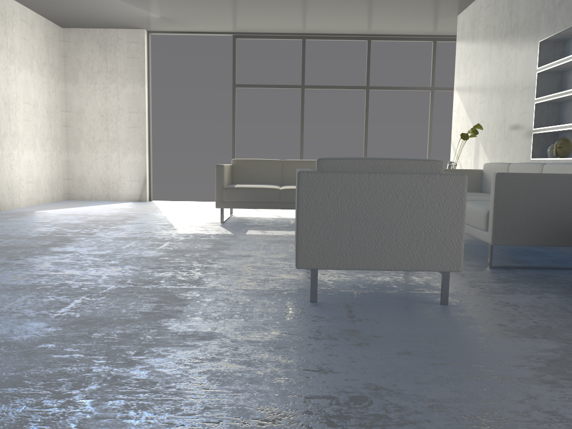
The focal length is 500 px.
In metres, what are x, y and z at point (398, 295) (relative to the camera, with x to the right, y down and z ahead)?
(0.55, 0.39, 2.40)

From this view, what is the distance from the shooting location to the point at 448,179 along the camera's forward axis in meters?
2.17

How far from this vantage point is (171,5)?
6.05 m

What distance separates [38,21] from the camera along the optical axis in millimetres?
6493

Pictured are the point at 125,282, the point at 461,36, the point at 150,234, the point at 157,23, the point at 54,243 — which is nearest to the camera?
the point at 125,282

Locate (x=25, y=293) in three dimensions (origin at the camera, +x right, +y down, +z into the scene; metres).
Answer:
(-1.21, 0.37, 2.31)

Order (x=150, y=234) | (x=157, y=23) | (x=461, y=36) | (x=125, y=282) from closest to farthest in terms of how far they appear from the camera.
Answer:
1. (x=125, y=282)
2. (x=150, y=234)
3. (x=461, y=36)
4. (x=157, y=23)

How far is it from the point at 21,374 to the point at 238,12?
5669 mm

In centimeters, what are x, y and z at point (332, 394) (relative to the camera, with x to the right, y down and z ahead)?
(13, 49, 136)

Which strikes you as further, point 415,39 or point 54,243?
point 415,39

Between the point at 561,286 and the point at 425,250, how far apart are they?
98cm

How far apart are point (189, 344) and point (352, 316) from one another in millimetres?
701

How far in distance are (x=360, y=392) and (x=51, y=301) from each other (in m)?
1.49

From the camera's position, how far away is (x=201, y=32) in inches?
286

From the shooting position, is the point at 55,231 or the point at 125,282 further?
the point at 55,231

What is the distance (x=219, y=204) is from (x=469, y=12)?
3727 millimetres

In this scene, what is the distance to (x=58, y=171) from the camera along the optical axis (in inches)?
281

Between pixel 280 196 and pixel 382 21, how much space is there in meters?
3.14

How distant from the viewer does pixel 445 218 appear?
218 centimetres

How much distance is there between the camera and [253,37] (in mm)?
7300

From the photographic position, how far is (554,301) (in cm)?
234

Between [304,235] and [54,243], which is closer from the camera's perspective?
[304,235]

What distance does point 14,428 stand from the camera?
1.16 metres
